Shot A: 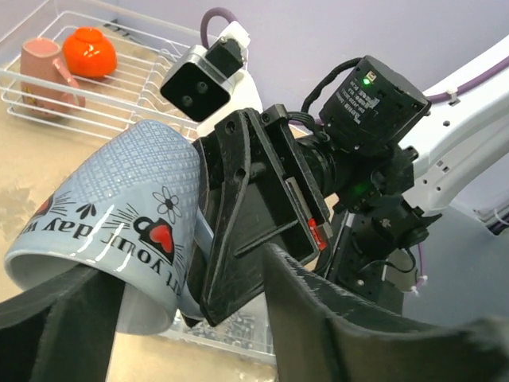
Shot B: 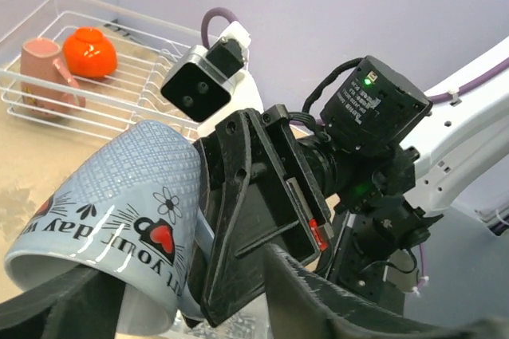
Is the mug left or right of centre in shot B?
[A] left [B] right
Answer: A
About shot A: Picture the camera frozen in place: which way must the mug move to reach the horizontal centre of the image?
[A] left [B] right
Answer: B
